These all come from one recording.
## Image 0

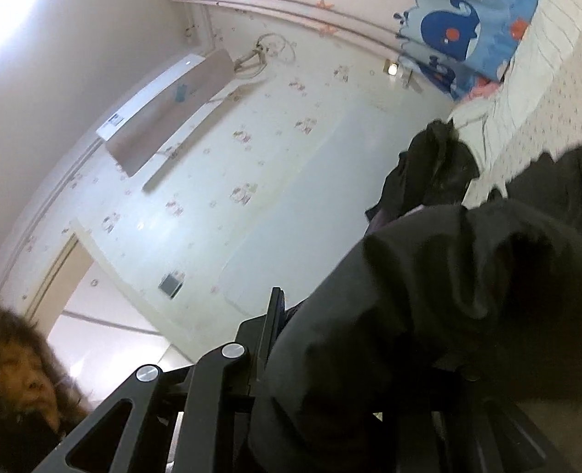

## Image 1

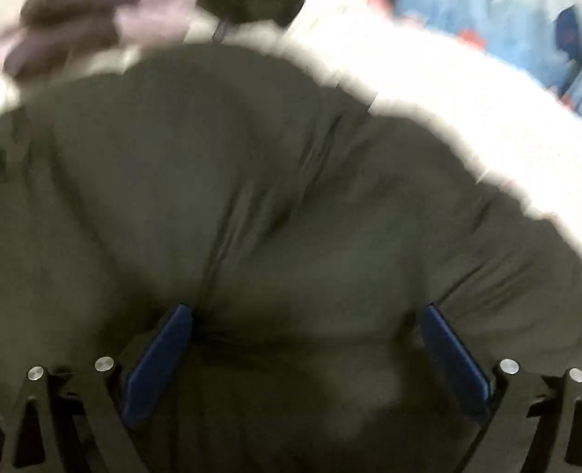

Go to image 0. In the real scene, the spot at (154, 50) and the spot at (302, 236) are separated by 172 cm, point to point.
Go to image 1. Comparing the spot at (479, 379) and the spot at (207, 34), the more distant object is the spot at (207, 34).
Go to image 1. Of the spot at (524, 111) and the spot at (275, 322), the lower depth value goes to the spot at (275, 322).
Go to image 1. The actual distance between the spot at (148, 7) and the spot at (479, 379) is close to 54 cm.
